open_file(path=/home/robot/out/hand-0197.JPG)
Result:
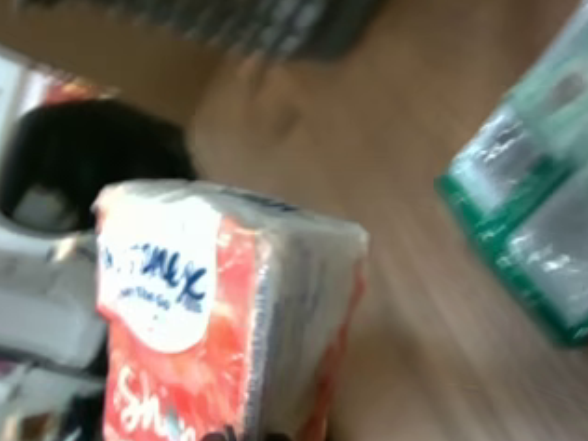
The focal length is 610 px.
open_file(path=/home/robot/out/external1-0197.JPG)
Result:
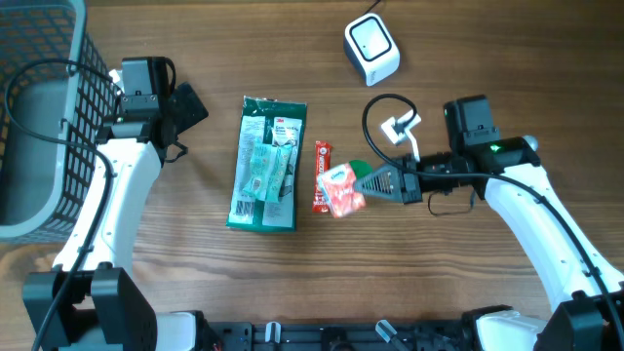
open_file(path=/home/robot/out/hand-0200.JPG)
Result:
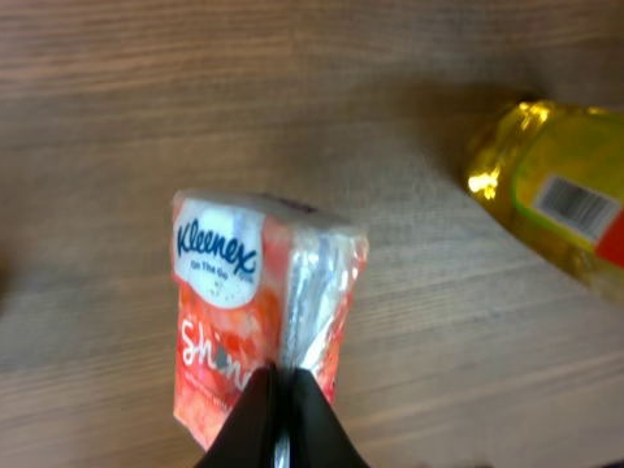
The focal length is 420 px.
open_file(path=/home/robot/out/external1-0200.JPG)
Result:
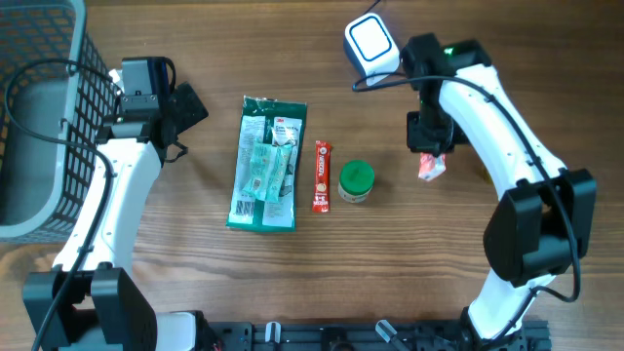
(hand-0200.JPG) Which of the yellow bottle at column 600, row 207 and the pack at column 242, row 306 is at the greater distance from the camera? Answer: the yellow bottle
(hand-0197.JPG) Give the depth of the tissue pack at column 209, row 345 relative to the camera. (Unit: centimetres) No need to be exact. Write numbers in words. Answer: ten centimetres
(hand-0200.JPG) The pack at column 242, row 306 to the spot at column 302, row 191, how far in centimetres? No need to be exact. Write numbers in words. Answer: eleven centimetres
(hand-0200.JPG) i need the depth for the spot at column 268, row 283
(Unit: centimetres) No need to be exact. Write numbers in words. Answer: nine centimetres
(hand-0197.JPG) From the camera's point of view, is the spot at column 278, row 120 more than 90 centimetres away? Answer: nope
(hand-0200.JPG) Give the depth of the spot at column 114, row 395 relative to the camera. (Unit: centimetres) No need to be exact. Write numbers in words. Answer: twenty-two centimetres
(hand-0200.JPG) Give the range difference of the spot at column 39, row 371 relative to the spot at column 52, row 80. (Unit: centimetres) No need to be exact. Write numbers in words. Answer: six centimetres
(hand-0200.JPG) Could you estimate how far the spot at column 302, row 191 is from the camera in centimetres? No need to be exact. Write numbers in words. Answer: twenty centimetres
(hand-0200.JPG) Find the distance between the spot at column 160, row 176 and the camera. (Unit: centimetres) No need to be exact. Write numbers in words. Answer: seventeen centimetres
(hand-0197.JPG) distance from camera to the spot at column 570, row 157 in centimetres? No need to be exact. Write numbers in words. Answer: thirty centimetres
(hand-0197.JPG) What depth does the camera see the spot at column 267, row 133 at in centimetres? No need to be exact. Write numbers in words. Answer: sixty-eight centimetres
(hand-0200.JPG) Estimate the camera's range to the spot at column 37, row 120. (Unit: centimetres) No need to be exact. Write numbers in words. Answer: fifteen centimetres
